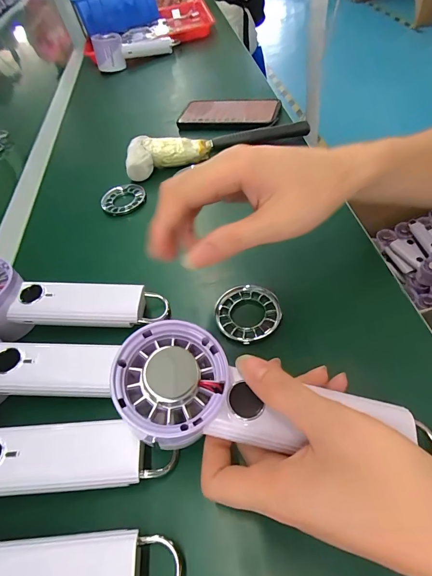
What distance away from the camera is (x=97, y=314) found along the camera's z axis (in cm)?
28.7

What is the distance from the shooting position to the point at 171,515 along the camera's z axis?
21.5cm

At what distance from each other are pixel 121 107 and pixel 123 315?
2.027ft

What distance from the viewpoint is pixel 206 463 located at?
0.190m

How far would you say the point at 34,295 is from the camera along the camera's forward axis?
293mm

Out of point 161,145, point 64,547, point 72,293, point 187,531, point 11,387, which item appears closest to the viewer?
point 64,547

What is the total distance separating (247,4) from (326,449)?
1855mm

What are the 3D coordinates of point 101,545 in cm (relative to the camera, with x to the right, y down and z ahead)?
(-6.5, 14.6, 18.6)

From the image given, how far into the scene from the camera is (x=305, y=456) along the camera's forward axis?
16.2cm

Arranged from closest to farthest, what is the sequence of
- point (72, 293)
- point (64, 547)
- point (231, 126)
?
point (64, 547) < point (72, 293) < point (231, 126)

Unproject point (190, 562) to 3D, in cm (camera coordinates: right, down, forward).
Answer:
(-1.6, 16.5, 19.7)

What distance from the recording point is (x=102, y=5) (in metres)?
0.786

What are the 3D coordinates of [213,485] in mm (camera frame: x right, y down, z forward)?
(-1, 107, 177)

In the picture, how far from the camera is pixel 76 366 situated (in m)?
0.255

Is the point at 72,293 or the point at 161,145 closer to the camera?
the point at 72,293

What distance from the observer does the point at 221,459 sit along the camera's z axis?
0.622 feet

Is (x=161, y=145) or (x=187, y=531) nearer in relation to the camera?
(x=187, y=531)

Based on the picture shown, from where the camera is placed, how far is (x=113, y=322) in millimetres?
290

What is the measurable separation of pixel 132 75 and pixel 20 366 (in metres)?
0.743

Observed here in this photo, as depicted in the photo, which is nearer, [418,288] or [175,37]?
[175,37]

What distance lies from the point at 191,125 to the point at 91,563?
1.751 feet

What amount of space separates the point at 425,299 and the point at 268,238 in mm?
1021

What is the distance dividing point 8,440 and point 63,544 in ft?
0.248
